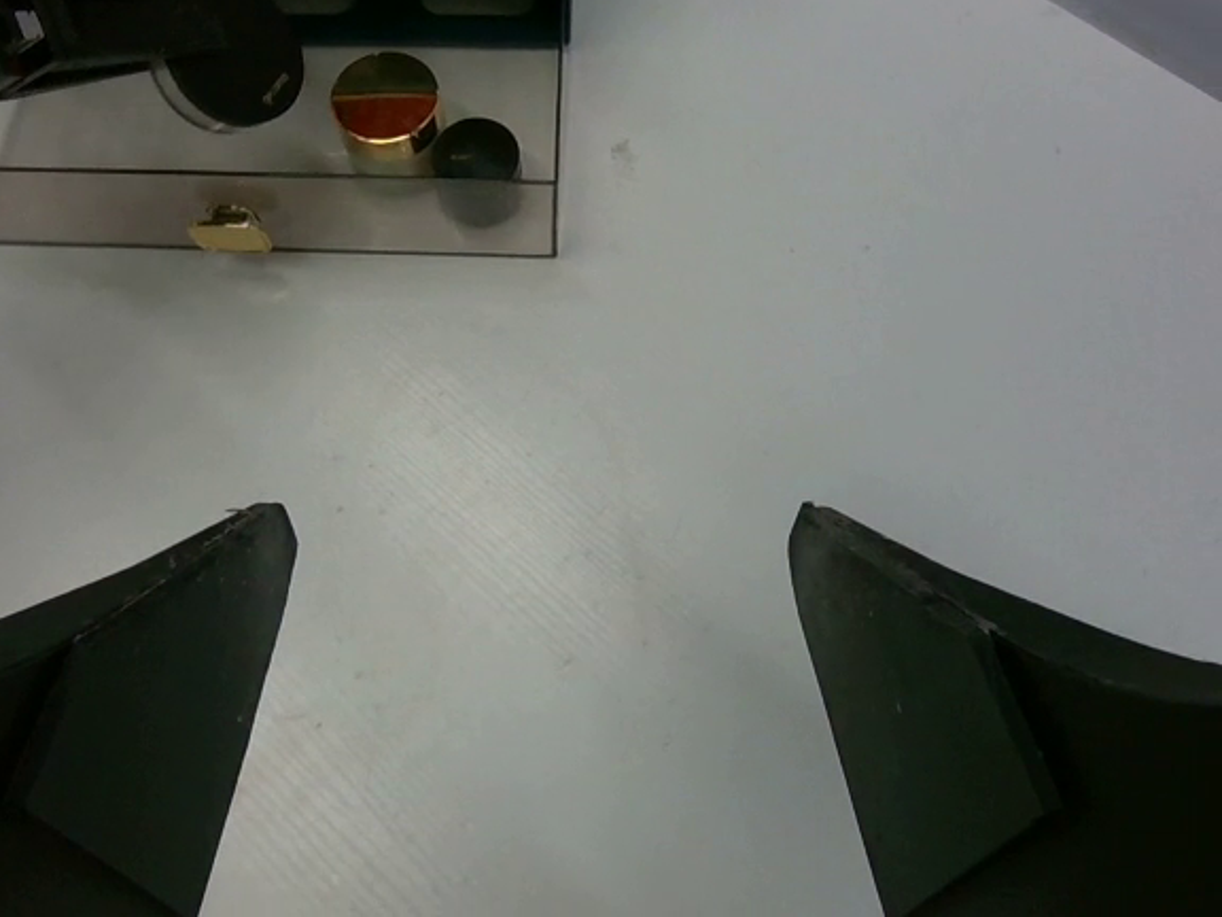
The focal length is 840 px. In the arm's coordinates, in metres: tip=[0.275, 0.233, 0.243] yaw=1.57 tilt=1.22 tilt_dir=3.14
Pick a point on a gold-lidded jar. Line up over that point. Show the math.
Gold-lidded jar: at (385, 98)
Going straight down, the gripper lands at: (549, 644)
Error right in the picture ≈ -0.080 m
Error up in the picture ≈ 0.260 m
Picture right, in the arm's axes = (cos(yaw), sin(yaw)) = (cos(1.57), sin(1.57)) = (0.001, 1.000)
Picture up, in the arm's axes = (-sin(yaw), cos(yaw)) = (-1.000, 0.001)
Move = error right × picture right + error up × picture up = -0.080 × (0.001, 1.000) + 0.260 × (-1.000, 0.001) = (-0.260, -0.080) m
Goal = tip + move = (0.275, 0.233) + (-0.260, -0.080) = (0.015, 0.153) m
Distance to move = √((-0.260)² + (-0.080)²) = 0.272 m
Lined up already (within 0.02 m)? 0.272 ≥ 0.02, so no
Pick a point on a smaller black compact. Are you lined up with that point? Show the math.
Smaller black compact: at (474, 158)
Going straight down, the gripper lands at: (549, 644)
Error right in the picture ≈ -0.035 m
Error up in the picture ≈ 0.234 m
Picture right, in the arm's axes = (cos(yaw), sin(yaw)) = (cos(1.57), sin(1.57)) = (0.001, 1.000)
Picture up, in the arm's axes = (-sin(yaw), cos(yaw)) = (-1.000, 0.001)
Move = error right × picture right + error up × picture up = -0.035 × (0.001, 1.000) + 0.234 × (-1.000, 0.001) = (-0.234, -0.035) m
Goal = tip + move = (0.275, 0.233) + (-0.234, -0.035) = (0.041, 0.198) m
Distance to move = √((-0.234)² + (-0.035)²) = 0.237 m
Lined up (within 0.02 m)? 0.237 ≥ 0.02, so no
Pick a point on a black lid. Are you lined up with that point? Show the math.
Black lid: at (242, 83)
Going straight down, the gripper lands at: (549, 644)
Error right in the picture ≈ -0.130 m
Error up in the picture ≈ 0.227 m
Picture right, in the arm's axes = (cos(yaw), sin(yaw)) = (cos(1.57), sin(1.57)) = (0.001, 1.000)
Picture up, in the arm's axes = (-sin(yaw), cos(yaw)) = (-1.000, 0.001)
Move = error right × picture right + error up × picture up = -0.130 × (0.001, 1.000) + 0.227 × (-1.000, 0.001) = (-0.227, -0.130) m
Goal = tip + move = (0.275, 0.233) + (-0.227, -0.130) = (0.048, 0.103) m
Distance to move = √((-0.227)² + (-0.130)²) = 0.262 m
Lined up (within 0.02 m)? 0.262 ≥ 0.02, so no
